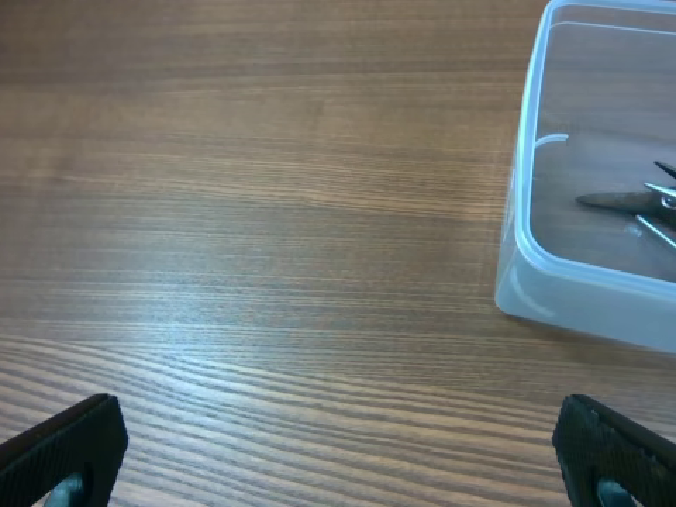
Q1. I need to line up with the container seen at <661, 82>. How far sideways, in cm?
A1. 21.7 cm to the right, more or less.

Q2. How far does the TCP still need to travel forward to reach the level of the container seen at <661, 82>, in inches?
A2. I'd say 10.3 in.

